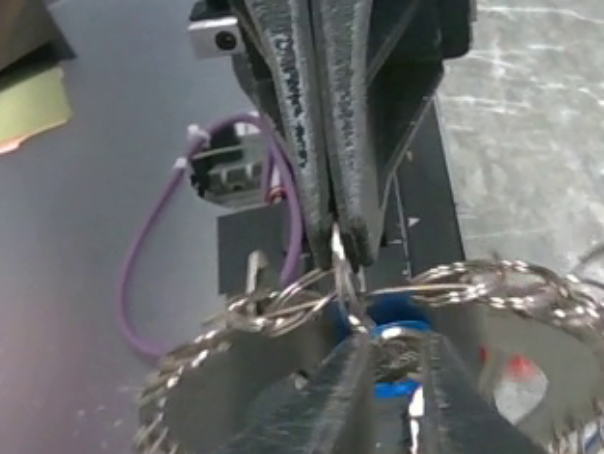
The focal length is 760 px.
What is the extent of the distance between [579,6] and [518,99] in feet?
0.38

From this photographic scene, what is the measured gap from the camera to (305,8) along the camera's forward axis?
0.508 feet

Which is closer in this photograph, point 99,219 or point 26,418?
point 26,418

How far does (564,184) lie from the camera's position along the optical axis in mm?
498

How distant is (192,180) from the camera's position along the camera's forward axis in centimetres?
57.2

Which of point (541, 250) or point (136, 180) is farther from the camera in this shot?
point (136, 180)

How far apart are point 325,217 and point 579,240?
0.36 m

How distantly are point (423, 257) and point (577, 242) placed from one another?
0.330 feet

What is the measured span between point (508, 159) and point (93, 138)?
0.33 meters

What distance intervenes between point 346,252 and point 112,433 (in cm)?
35.7

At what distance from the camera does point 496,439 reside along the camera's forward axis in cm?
8.8

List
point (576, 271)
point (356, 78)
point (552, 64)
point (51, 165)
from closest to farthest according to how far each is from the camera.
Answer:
1. point (356, 78)
2. point (576, 271)
3. point (552, 64)
4. point (51, 165)

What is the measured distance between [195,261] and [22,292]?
0.12 metres

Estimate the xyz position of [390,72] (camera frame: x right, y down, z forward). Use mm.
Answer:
(23, -40, 197)

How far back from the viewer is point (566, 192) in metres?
0.49

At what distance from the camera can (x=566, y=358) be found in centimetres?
16.6

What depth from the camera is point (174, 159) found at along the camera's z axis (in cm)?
59.5

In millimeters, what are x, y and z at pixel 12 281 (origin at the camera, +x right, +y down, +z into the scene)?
(-198, 38, 560)

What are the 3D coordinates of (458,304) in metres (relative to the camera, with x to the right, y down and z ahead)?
(0.034, 0.017, 0.160)

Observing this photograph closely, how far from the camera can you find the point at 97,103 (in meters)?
0.65

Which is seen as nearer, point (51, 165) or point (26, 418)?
point (26, 418)

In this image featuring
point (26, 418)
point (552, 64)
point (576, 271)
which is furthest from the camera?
point (552, 64)

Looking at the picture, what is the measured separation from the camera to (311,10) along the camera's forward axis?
0.15m
